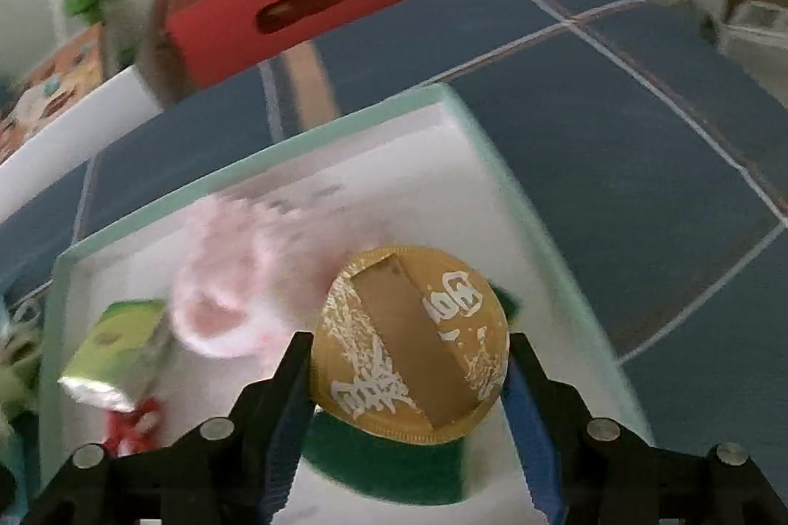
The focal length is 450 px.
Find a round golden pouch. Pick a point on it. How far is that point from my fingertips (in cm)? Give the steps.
Where the fingertips would meet: pixel (406, 348), depth ~ 12.9 cm
Round golden pouch: pixel (410, 354), depth ~ 10.4 cm
Forward = object depth - fingertip depth = 10.4 - 12.9 = -2.5 cm
Right of the fingertips ~ 0.1 cm
Down from the fingertips ~ -0.5 cm
Straight-line distance = sqrt(forward**2 + right**2 + down**2) = sqrt((-2.5)**2 + 0.1**2 + (-0.5)**2) = 2.6 cm
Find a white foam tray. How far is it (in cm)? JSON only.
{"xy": [414, 159], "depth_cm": 26.1}
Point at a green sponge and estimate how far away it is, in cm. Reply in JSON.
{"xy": [378, 467], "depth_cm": 14.7}
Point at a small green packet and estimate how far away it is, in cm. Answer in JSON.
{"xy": [112, 371], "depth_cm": 18.0}
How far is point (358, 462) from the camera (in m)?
0.150
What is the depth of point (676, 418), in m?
0.153
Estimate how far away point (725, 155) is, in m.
0.212
